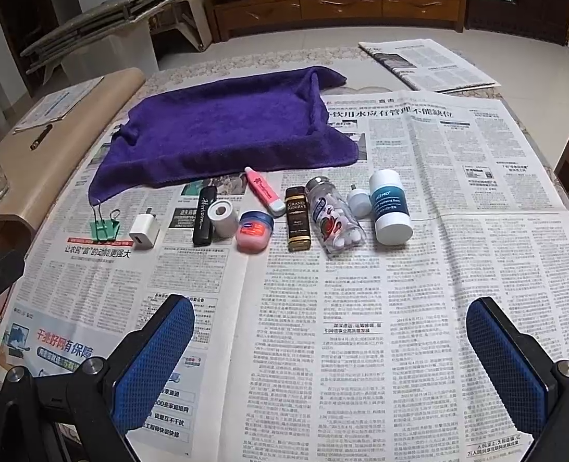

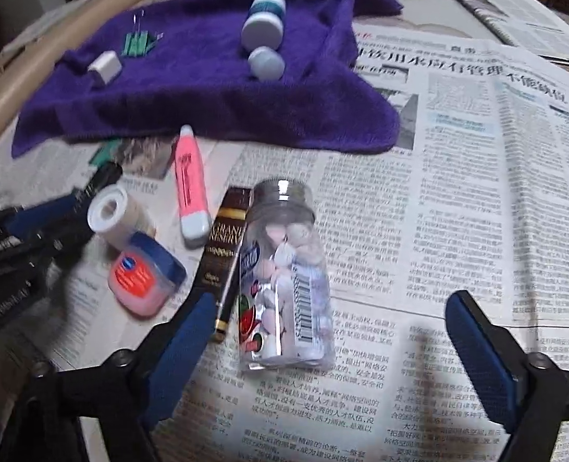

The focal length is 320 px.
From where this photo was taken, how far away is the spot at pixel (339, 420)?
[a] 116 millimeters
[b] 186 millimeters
[a]
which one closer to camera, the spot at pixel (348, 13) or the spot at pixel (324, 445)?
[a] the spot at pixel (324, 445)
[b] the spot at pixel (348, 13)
[a]
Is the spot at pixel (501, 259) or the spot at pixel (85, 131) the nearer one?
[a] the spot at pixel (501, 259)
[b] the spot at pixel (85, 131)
[a]
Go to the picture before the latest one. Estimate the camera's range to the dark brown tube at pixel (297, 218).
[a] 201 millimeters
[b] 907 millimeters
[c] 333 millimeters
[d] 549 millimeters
[c]
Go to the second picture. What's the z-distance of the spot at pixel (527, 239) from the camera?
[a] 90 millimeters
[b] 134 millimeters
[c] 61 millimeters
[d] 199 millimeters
[b]
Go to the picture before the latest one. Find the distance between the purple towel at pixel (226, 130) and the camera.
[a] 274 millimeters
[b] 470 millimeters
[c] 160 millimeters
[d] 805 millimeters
[b]
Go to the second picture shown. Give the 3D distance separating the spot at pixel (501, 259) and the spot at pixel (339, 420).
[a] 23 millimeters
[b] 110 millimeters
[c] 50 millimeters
[b]
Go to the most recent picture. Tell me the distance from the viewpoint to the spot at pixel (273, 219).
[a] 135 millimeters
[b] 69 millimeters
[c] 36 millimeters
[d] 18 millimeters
[a]
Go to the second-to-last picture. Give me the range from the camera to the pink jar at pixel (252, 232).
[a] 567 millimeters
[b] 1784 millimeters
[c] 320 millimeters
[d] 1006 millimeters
[c]
